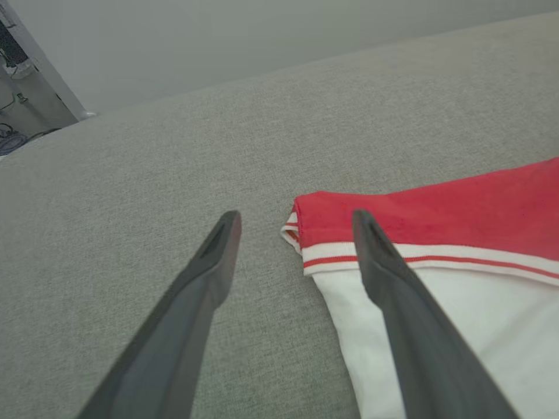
Input: Would the spot at pixel (289, 216) be more than 100 mm from the camera in this shot?
Output: Yes
Input: Can you tell me whether the spot at pixel (242, 401) or the spot at pixel (475, 208) is closer to the camera?
Output: The spot at pixel (242, 401)
Input: Estimate depth: the spot at pixel (160, 259).
Output: 210 mm
Input: Checking: how far is the spot at pixel (160, 259) from the spot at pixel (289, 216)?
Output: 100 mm
Input: What distance separates the spot at pixel (475, 208) from the spot at pixel (534, 366)?
Output: 96 mm
Input: Say which is nearer to the lens: the spot at pixel (369, 324) or the spot at pixel (372, 30).
Output: The spot at pixel (369, 324)
